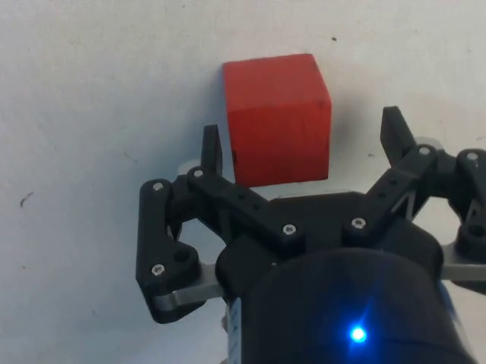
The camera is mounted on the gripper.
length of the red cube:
6.7 centimetres
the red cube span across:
4.7 centimetres
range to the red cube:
21.1 centimetres
